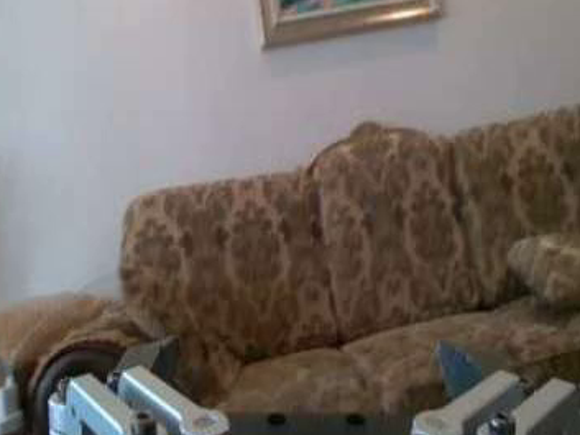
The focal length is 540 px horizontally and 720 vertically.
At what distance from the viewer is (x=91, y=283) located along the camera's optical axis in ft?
6.926

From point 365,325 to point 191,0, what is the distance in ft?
3.990

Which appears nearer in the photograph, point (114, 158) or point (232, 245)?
point (232, 245)

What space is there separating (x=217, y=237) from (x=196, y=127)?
45.3 centimetres

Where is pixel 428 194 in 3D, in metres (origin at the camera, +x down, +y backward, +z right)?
(-0.066, -1.975, 0.506)

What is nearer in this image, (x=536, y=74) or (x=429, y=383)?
(x=429, y=383)

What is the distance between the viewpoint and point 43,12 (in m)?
2.132

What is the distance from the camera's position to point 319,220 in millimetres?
1961

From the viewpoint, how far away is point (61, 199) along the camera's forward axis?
6.941 feet

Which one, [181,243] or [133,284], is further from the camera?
[181,243]

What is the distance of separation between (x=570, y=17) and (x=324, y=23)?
1.099m

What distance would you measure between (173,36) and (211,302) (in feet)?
2.888

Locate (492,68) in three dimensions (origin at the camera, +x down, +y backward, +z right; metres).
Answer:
(-0.488, -2.308, 0.875)

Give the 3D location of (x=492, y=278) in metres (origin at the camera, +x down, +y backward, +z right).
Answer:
(0.160, -1.927, 0.718)

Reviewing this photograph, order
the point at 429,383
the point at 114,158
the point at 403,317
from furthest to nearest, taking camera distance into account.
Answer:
the point at 114,158, the point at 403,317, the point at 429,383

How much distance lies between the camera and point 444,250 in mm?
1940

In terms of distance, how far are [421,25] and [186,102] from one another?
1.038 meters

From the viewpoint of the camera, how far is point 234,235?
190.4 cm

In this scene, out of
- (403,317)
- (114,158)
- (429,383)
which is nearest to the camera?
(429,383)

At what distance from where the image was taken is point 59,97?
83.78 inches

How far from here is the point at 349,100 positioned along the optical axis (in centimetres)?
225.2

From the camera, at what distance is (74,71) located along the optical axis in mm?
2137

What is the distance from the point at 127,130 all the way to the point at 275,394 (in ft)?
3.783
